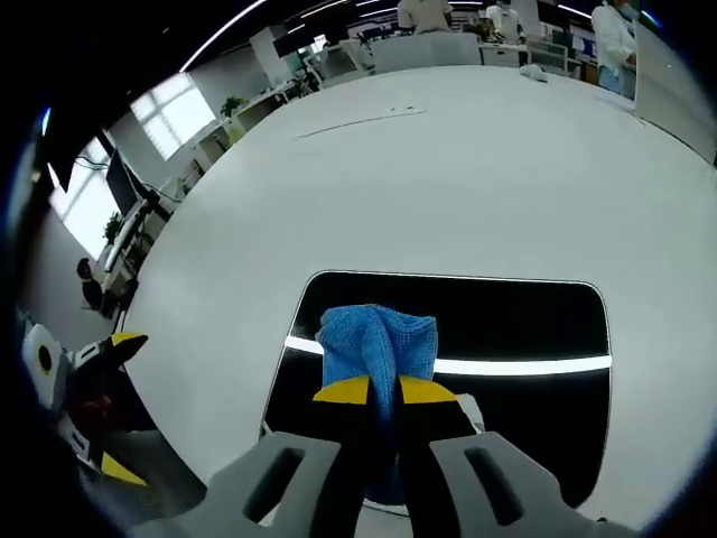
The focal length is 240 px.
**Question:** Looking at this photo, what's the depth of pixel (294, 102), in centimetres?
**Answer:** Along the camera's viewing axis, pixel (294, 102) is 78.9 centimetres out.

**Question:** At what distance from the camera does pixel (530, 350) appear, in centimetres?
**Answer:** From the viewpoint of this photo, pixel (530, 350) is 11.4 centimetres away.

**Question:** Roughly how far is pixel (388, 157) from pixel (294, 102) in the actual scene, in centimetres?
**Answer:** Pixel (294, 102) lies at a distance from pixel (388, 157) of about 86.5 centimetres.

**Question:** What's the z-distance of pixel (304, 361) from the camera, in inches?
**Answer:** Along the camera's viewing axis, pixel (304, 361) is 6.1 inches out.

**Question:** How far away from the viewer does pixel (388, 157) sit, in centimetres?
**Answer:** The estimated depth of pixel (388, 157) from the camera is 27.4 centimetres.

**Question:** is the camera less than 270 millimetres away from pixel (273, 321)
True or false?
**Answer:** true

